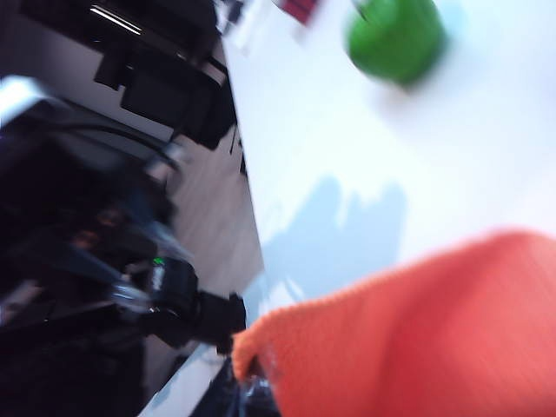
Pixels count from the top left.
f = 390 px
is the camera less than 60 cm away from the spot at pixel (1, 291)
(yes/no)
Yes
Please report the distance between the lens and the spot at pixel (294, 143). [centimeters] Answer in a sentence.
The distance between the lens and the spot at pixel (294, 143) is 51.3 cm.
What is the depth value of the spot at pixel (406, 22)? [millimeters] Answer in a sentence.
The distance between the lens and the spot at pixel (406, 22) is 297 mm.
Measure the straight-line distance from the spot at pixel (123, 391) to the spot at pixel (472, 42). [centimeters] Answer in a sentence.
The 3D distance between the spot at pixel (123, 391) and the spot at pixel (472, 42) comes to 249.8 cm.
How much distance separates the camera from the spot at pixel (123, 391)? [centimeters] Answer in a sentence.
The camera is separated from the spot at pixel (123, 391) by 224.4 cm.
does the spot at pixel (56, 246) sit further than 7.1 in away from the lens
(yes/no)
Yes
